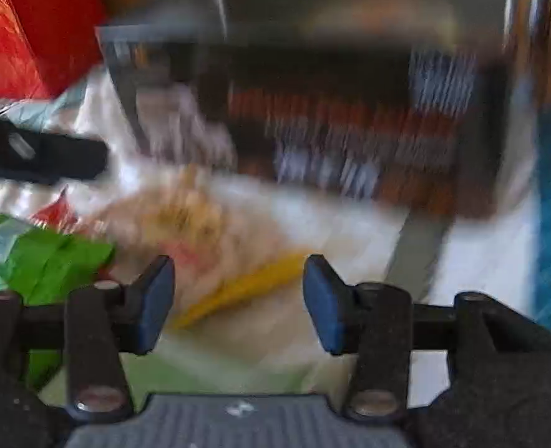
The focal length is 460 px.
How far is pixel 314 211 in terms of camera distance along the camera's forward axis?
0.22 m

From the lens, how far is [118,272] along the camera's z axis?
0.667 feet

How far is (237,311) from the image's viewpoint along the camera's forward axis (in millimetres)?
187

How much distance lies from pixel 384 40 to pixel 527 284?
0.11m

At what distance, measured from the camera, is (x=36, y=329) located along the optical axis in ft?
0.26

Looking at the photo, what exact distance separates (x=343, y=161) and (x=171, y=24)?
0.346 ft

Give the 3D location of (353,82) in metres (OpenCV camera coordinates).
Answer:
(0.032, -0.056, 0.178)

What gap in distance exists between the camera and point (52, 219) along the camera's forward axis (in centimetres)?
22.7

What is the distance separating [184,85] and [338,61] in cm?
8.7

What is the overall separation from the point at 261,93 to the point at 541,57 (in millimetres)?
202

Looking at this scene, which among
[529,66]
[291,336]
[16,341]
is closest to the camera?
[16,341]

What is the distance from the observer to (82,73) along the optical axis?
0.38 metres

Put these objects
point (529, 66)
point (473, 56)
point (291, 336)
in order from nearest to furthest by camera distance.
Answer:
1. point (473, 56)
2. point (291, 336)
3. point (529, 66)

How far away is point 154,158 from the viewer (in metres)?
0.27

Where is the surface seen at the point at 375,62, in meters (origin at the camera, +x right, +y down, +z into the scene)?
(0.039, -0.061, 0.167)

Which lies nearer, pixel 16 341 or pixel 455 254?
pixel 16 341

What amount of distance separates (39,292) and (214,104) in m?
0.12

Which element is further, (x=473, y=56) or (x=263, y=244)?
(x=263, y=244)

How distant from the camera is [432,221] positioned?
0.662 feet

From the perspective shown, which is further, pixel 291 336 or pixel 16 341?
pixel 291 336

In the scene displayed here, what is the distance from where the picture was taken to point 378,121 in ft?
0.61

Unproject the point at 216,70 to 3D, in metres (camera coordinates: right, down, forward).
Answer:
(-0.027, -0.071, 0.207)
